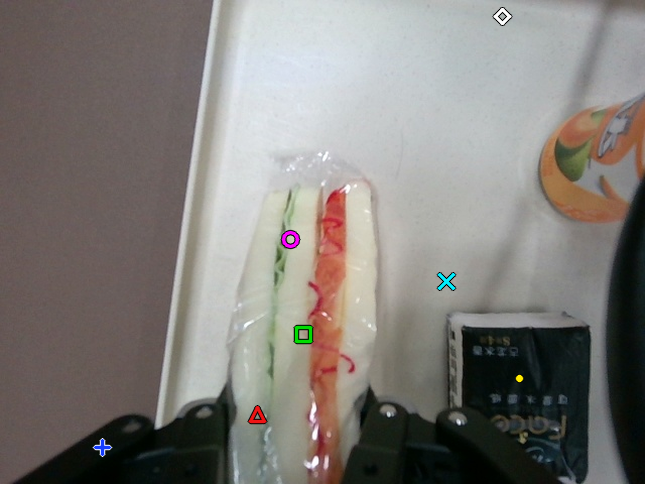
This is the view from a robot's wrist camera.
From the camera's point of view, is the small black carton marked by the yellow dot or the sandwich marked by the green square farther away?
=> small black carton
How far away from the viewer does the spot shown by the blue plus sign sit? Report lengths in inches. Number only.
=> 3.7
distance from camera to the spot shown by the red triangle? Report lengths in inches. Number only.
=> 4.5
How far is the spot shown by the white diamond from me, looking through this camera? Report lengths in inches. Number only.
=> 6.7
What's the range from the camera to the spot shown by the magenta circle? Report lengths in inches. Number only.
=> 5.9
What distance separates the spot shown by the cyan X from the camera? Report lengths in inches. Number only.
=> 7.2
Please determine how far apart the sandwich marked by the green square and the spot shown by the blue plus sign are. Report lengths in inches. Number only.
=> 2.4
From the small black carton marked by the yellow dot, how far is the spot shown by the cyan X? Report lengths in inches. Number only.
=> 2.0
